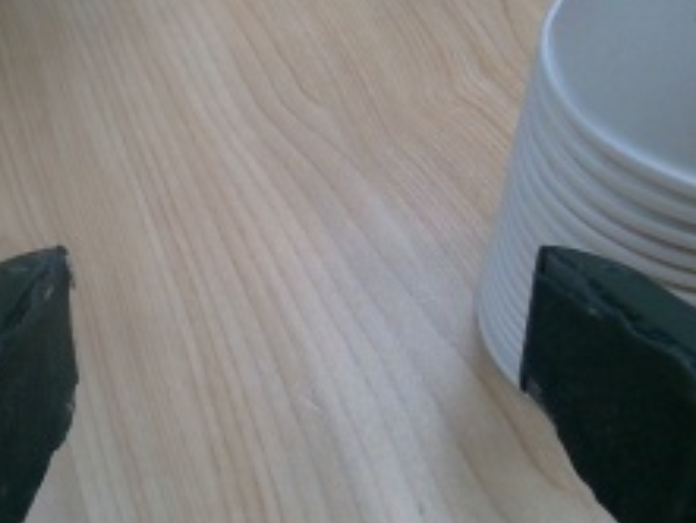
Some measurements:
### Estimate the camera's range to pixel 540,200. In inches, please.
About 5.9in.

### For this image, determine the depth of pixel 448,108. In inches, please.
10.3in, roughly.

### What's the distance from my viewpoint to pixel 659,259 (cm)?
The depth is 13.3cm.

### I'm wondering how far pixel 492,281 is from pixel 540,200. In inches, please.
The distance is about 1.8in.

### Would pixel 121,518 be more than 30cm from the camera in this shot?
No.

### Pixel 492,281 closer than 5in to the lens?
No.

